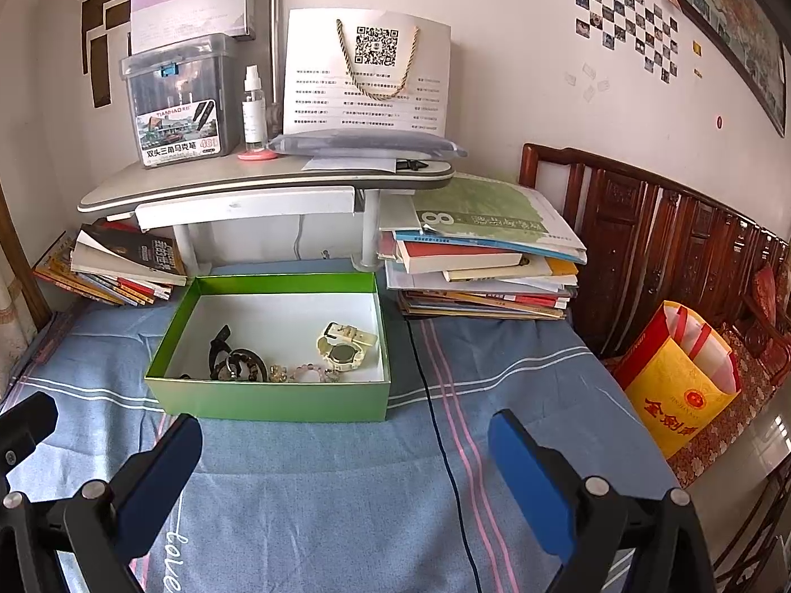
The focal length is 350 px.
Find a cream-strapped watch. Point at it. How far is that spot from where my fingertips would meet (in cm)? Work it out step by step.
Where the fingertips would meet: pixel (350, 411), depth ≈ 12.9 cm
Cream-strapped watch: pixel (344, 345), depth ≈ 46.2 cm
Forward = object depth - fingertip depth = 46.2 - 12.9 = 33.3 cm
Right of the fingertips ≈ -0.6 cm
Down from the fingertips ≈ 0.2 cm
Distance = √(forward² + right² + down²) = √(33.3² + (-0.6)² + 0.2²) = 33.3 cm
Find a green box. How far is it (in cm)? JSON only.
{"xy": [278, 317], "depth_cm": 52.5}
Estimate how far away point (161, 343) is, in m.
0.385
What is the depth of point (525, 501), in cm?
8.0
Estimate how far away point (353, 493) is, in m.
0.323
